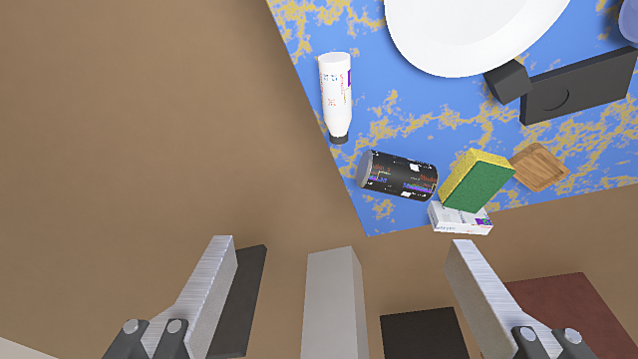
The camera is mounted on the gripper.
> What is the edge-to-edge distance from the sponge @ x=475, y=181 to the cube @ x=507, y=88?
95 mm
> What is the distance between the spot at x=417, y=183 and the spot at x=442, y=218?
122 mm
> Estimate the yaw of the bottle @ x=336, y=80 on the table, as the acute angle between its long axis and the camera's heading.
8 deg
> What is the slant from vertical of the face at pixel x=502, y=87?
89 deg
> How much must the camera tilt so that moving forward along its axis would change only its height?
41 deg
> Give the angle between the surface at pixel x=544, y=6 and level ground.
30 deg
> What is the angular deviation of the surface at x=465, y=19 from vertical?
90 deg
